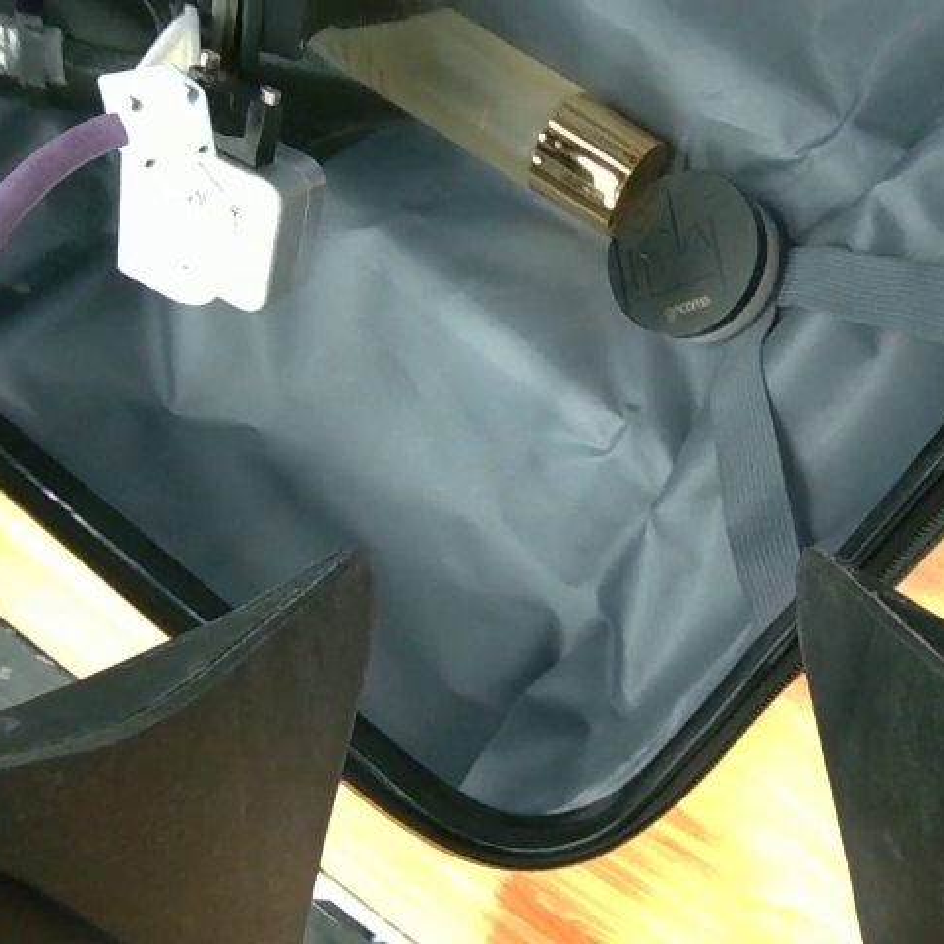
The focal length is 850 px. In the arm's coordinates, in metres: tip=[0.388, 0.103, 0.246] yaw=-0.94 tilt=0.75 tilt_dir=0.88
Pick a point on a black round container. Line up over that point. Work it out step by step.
Black round container: at (693, 256)
Where the gripper would land: (684, 439)
Error right in the picture ≈ 0.003 m
Error up in the picture ≈ 0.068 m
Picture right, in the arm's axes = (cos(yaw), sin(yaw)) = (cos(-0.94), sin(-0.94)) = (0.590, -0.808)
Picture up, in the arm's axes = (-sin(yaw), cos(yaw)) = (0.808, 0.590)
Move = error right × picture right + error up × picture up = 0.003 × (0.590, -0.808) + 0.068 × (0.808, 0.590) = (0.057, 0.038) m
Goal = tip + move = (0.388, 0.103) + (0.057, 0.038) = (0.445, 0.141) m
Length of the move = √(0.057² + 0.038²) = 0.069 m
Lined up already (within 0.02 m)? 0.069 ≥ 0.02, so no
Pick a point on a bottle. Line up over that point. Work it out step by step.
Bottle: at (488, 99)
Where the gripper would land: (684, 439)
Error right in the picture ≈ -0.077 m
Error up in the picture ≈ 0.130 m
Picture right, in the arm's axes = (cos(yaw), sin(yaw)) = (cos(-0.94), sin(-0.94)) = (0.590, -0.808)
Picture up, in the arm's axes = (-sin(yaw), cos(yaw)) = (0.808, 0.590)
Move = error right × picture right + error up × picture up = -0.077 × (0.590, -0.808) + 0.130 × (0.808, 0.590) = (0.060, 0.139) m
Goal = tip + move = (0.388, 0.103) + (0.060, 0.139) = (0.448, 0.242) m
Length of the move = √(0.060² + 0.139²) = 0.151 m
Lined up already (within 0.02 m)? 0.151 ≥ 0.02, so no
